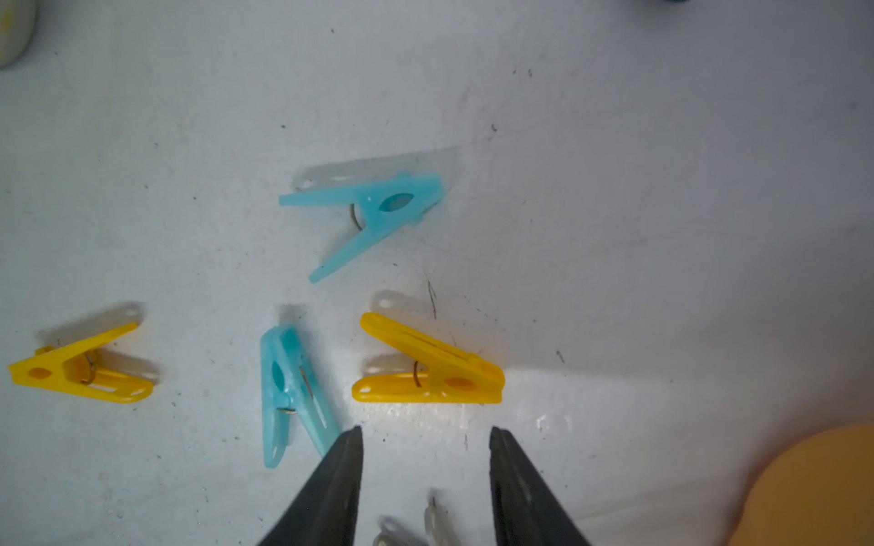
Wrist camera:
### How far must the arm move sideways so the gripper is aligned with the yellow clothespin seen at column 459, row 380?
0.011m to the right

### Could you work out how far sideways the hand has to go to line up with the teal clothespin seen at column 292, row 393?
0.053m to the left

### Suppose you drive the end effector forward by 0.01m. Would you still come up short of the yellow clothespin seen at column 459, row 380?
yes

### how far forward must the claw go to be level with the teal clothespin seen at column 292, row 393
about 0.024m

